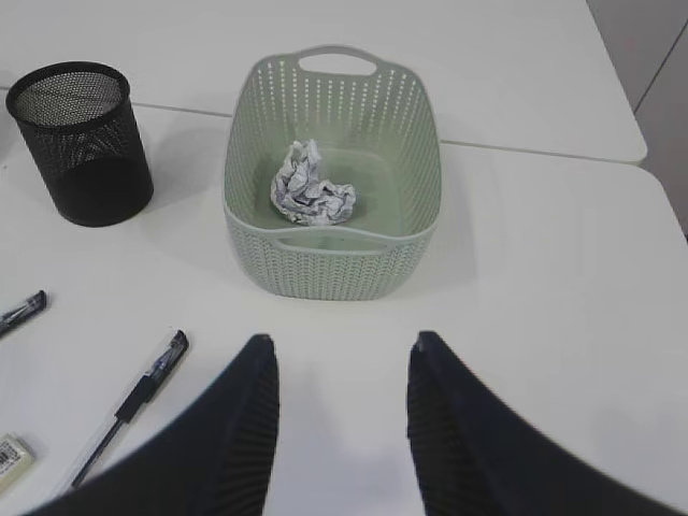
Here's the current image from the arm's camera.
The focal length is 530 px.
If a marble started at the eraser @ x=15, y=457 and rolled straight toward the left edge of the photo, would it cross the photo's centre line?
Answer: no
Which side of the frame, left or right, holds the eraser @ x=15, y=457?
Answer: left
